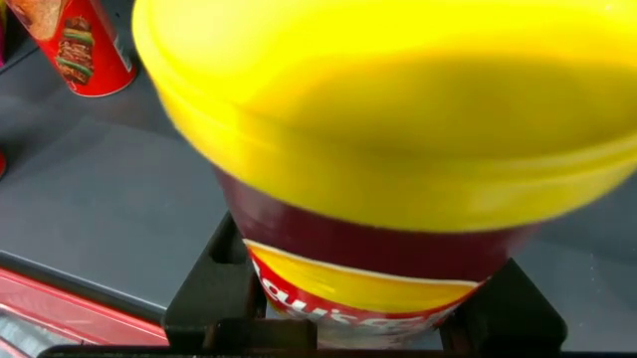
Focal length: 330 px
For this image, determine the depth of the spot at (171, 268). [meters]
The spot at (171, 268) lies at roughly 0.23 metres from the camera.
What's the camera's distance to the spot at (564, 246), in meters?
In camera coordinates, the spot at (564, 246) has a depth of 0.26 metres.
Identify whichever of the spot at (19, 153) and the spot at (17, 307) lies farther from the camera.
In terms of distance to the camera, between the spot at (19, 153) and the spot at (17, 307) the larger belongs to the spot at (19, 153).
